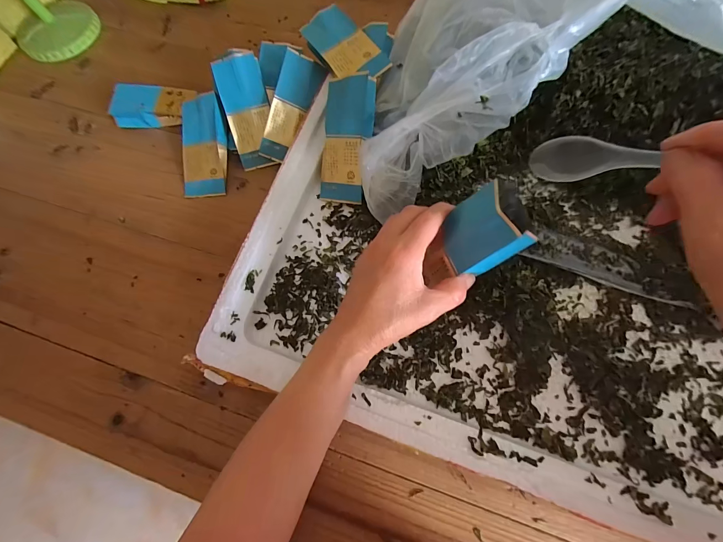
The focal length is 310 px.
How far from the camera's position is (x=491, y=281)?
0.998 feet

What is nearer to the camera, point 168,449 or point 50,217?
point 168,449

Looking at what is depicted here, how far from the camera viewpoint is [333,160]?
0.338 m

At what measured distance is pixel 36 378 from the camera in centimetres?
32.6

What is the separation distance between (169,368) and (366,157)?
0.304 metres

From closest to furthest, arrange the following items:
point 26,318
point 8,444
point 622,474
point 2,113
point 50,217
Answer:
point 622,474 → point 26,318 → point 50,217 → point 2,113 → point 8,444

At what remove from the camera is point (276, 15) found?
1.622 feet

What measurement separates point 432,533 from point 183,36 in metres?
0.748

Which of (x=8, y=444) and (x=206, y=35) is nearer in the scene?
(x=206, y=35)

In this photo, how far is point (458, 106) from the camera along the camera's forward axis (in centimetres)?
24.8

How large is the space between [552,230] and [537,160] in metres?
0.104

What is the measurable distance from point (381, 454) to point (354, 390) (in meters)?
0.079

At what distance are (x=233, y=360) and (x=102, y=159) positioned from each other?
14.26 inches

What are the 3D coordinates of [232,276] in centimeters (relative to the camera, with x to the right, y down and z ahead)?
(-12.8, 0.5, 30.4)

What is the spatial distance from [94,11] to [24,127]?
243 millimetres

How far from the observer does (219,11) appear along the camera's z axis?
50.5cm

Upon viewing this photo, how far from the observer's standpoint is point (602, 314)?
11.85 inches

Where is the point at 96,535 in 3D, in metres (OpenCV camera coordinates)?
(-0.640, 0.640, 0.742)

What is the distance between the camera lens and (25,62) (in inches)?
19.24

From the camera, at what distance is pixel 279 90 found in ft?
1.208

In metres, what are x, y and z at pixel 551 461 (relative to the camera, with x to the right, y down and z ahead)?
(0.157, 0.157, 0.252)

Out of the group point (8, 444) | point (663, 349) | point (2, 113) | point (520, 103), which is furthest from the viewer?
point (8, 444)

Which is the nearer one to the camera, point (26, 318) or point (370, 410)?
point (370, 410)
